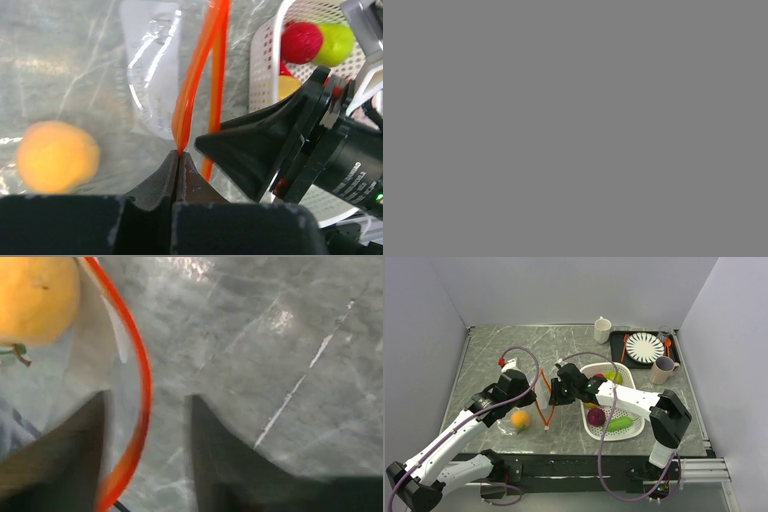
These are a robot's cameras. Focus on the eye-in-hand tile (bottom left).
Depth-wise, along the approach, the orange ball near [11, 278] lies in front of the fingers by 10.1 centimetres.
The side offset from the fingertips to the orange ball near [11, 278] works out to 7.8 centimetres to the left.
